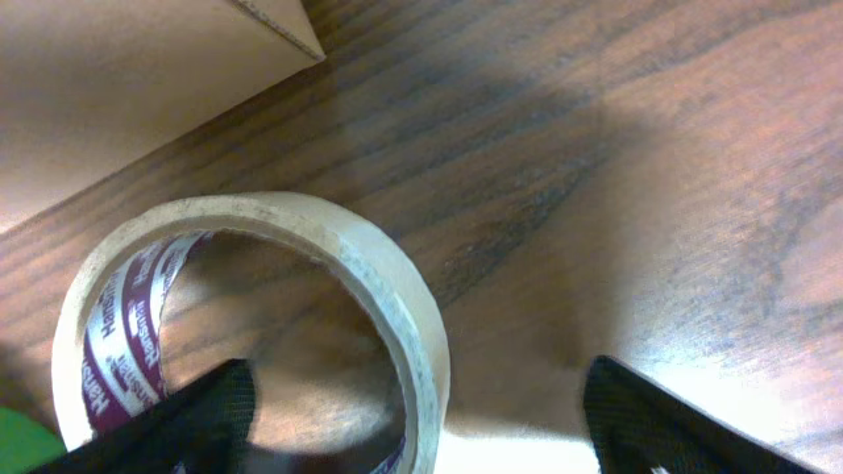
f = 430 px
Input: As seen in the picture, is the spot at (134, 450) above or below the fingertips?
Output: below
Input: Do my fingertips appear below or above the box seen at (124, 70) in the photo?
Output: below
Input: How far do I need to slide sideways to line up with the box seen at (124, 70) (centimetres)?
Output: 5.2 centimetres left
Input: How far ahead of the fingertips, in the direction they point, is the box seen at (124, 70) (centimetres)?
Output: 0.8 centimetres
